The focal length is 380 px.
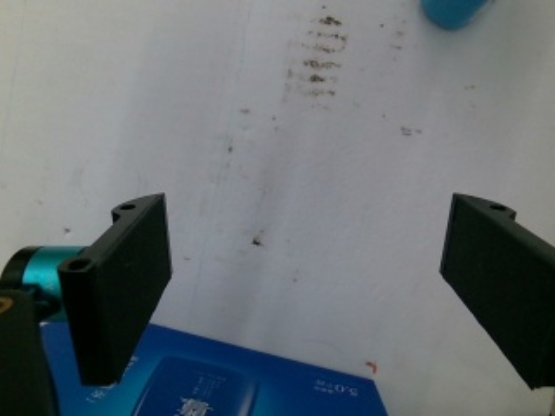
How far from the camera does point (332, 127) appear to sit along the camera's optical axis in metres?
0.293

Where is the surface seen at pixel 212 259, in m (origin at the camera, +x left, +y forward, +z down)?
(0.052, 0.300, 0.041)

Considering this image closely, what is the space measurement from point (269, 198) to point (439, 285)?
15.0 cm

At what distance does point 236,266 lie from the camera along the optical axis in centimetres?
30.0

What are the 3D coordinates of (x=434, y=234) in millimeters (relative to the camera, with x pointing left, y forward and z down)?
(-123, 295, 21)

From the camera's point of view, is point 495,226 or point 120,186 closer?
point 495,226

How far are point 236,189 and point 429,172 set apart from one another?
0.151 m

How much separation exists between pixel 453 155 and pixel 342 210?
0.314 ft

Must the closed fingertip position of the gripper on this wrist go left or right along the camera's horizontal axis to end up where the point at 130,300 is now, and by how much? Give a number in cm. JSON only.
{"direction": "left", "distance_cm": 4.0}

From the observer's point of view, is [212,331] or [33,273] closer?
[33,273]

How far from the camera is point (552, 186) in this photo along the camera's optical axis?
0.292 metres

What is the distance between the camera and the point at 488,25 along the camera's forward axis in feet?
0.941

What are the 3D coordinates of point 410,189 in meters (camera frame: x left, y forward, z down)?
(-0.103, 0.294, -0.014)

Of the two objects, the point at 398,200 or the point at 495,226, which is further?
the point at 398,200

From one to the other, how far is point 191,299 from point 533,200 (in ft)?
0.918

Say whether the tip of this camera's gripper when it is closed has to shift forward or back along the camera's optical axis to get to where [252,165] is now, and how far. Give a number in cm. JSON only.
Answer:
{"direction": "forward", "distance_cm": 18.3}

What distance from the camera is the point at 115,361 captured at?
7.3 cm

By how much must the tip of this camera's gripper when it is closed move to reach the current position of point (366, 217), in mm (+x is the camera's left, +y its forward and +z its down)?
(-61, 182, 0)

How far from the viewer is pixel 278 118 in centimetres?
29.4

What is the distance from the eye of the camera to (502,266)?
8.3cm

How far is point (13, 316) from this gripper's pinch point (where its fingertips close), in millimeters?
75

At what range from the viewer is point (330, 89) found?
11.50 inches

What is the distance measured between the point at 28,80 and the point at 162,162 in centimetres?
12.7

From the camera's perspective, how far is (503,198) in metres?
0.293

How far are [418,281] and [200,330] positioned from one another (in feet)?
0.585
